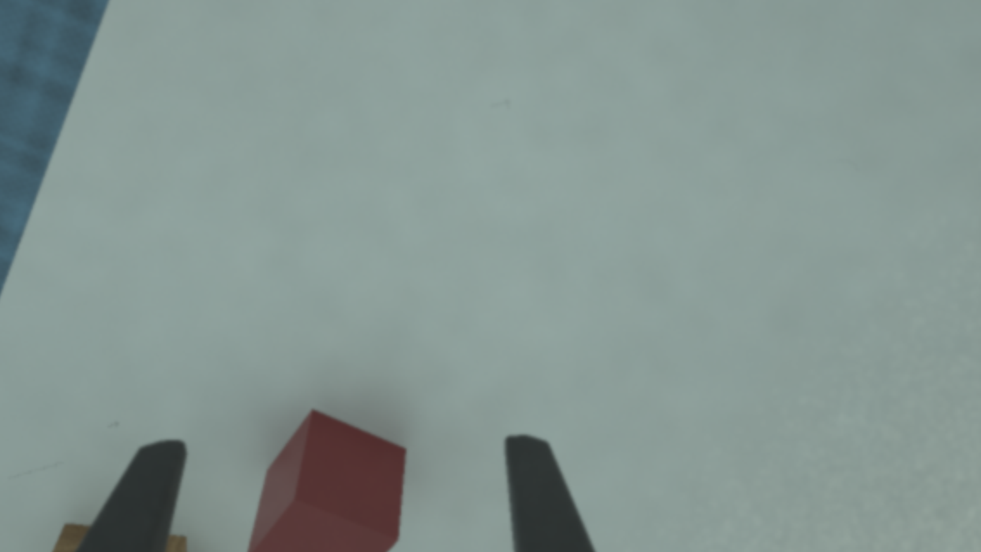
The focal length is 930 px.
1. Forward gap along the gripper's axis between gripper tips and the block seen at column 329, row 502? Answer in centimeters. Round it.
Something like 3 cm.
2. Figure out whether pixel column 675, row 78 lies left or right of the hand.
Right, no doubt.
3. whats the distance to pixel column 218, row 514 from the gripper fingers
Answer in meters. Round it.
Looks like 0.11 m.
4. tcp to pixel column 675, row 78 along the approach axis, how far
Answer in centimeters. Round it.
Still 5 cm.
